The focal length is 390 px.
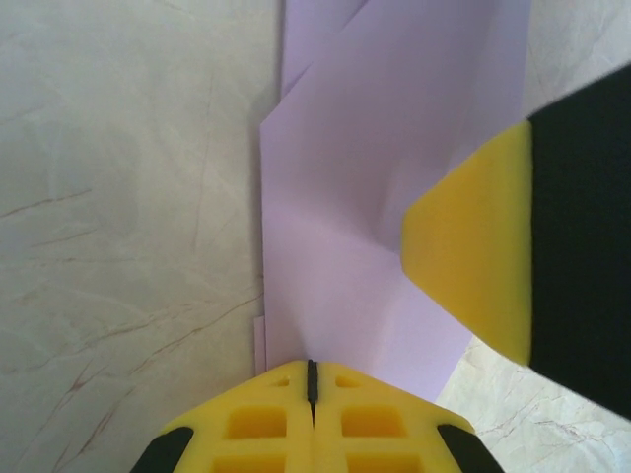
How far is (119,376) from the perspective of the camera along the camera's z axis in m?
0.072

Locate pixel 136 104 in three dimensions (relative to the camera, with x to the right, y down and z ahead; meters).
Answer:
(-0.031, -0.024, 0.068)

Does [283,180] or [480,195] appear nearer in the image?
[480,195]

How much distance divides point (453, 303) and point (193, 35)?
0.224 feet

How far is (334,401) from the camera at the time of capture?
71 mm

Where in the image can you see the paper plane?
(365, 176)

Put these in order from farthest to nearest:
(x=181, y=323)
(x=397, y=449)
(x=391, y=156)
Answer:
(x=391, y=156) → (x=181, y=323) → (x=397, y=449)

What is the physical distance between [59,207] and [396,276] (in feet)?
0.267

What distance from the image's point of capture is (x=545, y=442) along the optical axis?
173 millimetres

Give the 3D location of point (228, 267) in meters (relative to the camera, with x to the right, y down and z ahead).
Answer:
(-0.017, 0.006, 0.081)

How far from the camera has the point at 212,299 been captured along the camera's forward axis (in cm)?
8.0

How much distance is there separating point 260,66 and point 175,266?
45 millimetres

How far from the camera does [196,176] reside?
2.98 inches

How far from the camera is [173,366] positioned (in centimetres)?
7.7

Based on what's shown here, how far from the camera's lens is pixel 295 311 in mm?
92

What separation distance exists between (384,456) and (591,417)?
20.6cm

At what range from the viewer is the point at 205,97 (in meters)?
0.075
